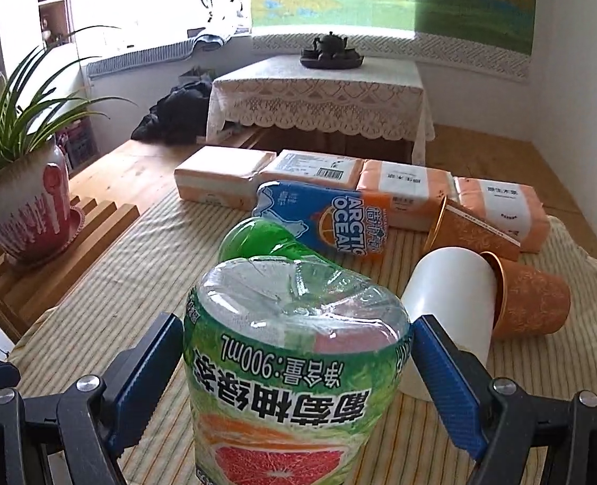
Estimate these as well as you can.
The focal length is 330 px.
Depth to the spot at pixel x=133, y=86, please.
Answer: 182.6 centimetres
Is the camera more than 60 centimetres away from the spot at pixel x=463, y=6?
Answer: yes
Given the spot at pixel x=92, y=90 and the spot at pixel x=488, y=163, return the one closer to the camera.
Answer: the spot at pixel x=488, y=163
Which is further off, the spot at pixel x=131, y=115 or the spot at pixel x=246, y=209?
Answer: the spot at pixel x=131, y=115
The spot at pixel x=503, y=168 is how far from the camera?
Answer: 112.9 centimetres
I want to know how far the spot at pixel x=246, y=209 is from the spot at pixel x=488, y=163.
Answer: 118.3 centimetres
